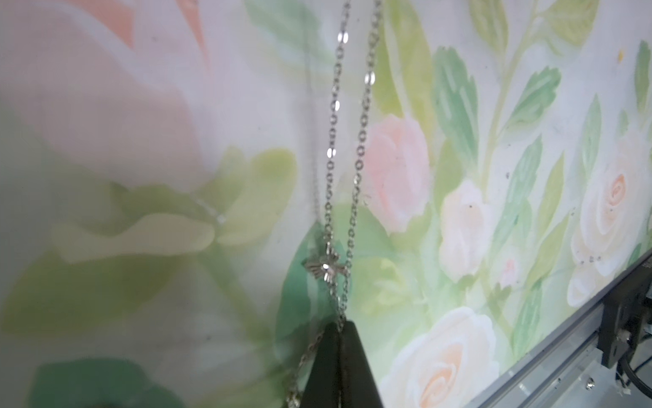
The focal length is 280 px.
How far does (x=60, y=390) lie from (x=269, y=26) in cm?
9.0

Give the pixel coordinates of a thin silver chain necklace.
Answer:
(332, 153)

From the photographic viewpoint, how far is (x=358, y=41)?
0.263ft

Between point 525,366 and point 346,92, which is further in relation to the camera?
point 525,366

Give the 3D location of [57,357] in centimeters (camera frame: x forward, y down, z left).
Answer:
(6.6, 3.0, 5.7)

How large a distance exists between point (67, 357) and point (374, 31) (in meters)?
0.107

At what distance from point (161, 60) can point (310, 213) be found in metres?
0.051

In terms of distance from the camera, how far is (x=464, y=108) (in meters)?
0.107

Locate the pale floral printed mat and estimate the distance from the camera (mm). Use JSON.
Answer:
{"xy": [559, 199], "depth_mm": 160}

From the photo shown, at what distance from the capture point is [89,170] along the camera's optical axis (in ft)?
0.199

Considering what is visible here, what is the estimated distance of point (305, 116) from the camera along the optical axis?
78mm

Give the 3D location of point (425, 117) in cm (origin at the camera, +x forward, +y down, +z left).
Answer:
(9.8, -2.9, -3.6)

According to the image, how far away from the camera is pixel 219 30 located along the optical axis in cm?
6.4

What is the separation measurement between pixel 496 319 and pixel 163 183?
16.7cm

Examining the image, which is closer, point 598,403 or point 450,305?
point 450,305

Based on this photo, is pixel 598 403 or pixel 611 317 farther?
pixel 598 403

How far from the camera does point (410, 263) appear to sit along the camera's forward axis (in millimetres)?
111

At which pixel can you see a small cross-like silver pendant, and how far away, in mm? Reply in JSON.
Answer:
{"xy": [326, 270], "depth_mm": 93}

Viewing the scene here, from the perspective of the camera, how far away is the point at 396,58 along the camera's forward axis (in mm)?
87

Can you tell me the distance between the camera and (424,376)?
0.433 ft
